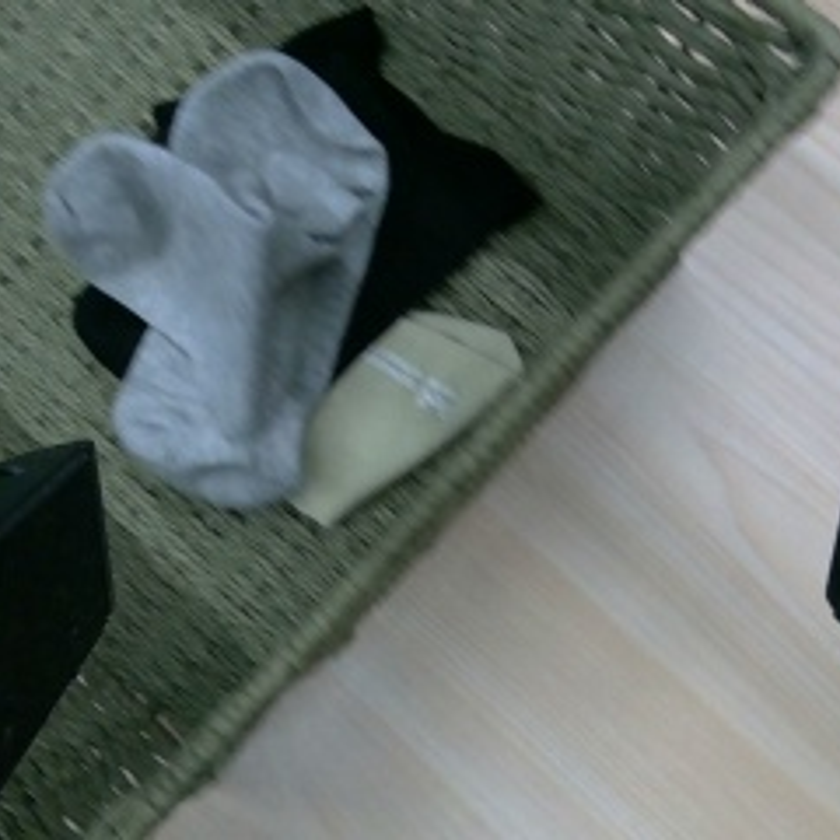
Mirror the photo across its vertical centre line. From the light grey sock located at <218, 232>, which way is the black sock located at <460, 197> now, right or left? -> Left.
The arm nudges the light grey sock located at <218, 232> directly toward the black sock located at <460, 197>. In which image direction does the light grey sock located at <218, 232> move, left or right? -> Right.
